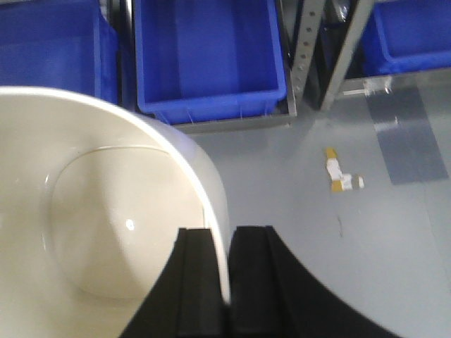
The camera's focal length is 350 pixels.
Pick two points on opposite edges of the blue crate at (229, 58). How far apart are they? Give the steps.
Physical size ~ 37.3 cm
Edges: (136, 62), (281, 56)
Size in the image = sqrt((281 - 136)**2 + (62 - 56)**2) = 145 px
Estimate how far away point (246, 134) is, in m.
1.16
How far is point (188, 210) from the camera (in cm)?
18.4
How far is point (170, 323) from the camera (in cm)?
7.3
